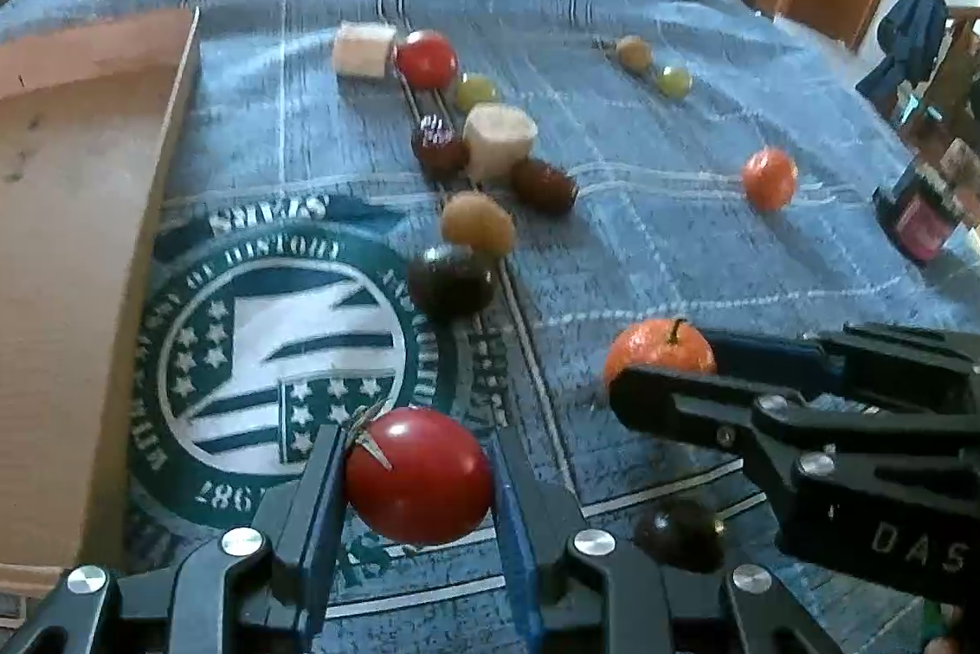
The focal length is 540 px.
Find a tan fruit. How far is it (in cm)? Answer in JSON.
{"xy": [477, 225], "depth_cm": 18.8}
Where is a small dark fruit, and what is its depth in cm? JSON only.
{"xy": [680, 533], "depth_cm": 12.3}
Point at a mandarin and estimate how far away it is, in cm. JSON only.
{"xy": [654, 346], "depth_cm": 14.5}
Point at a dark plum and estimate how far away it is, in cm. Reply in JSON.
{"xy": [451, 281], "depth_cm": 17.2}
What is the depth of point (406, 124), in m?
0.251
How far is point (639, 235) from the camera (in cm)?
21.8
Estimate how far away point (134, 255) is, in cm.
14.5
